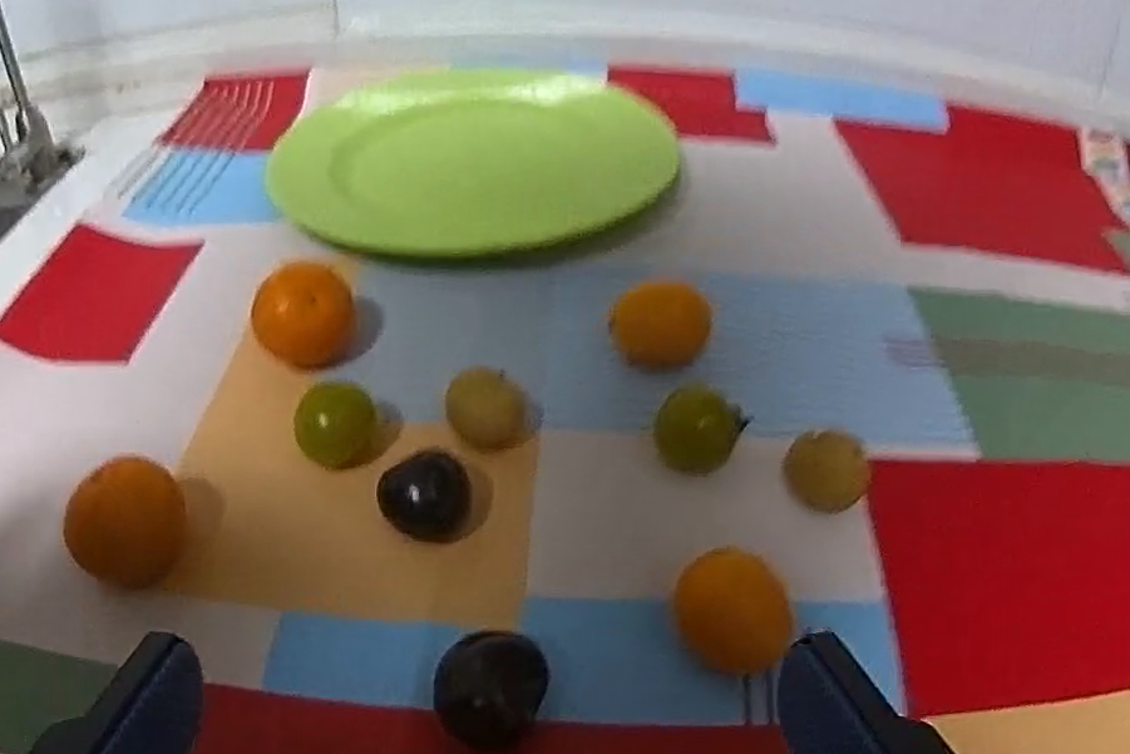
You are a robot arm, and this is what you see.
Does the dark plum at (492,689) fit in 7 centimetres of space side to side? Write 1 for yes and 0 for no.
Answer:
1
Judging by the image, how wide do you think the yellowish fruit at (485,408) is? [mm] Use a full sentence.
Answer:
The span of the yellowish fruit at (485,408) from edge to edge is 29 millimetres.
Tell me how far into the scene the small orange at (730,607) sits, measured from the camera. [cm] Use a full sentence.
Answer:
In this image, the depth of the small orange at (730,607) is roughly 18.7 centimetres.
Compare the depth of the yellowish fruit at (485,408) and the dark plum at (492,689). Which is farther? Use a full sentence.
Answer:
When the yellowish fruit at (485,408) and the dark plum at (492,689) are compared by camera distance, the farther is the yellowish fruit.
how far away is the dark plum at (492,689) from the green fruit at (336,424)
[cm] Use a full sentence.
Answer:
A straight line from the green fruit at (336,424) to the dark plum at (492,689) would be 10.6 centimetres long.
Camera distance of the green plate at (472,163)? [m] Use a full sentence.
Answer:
The green plate at (472,163) is at a depth of 0.404 metres.
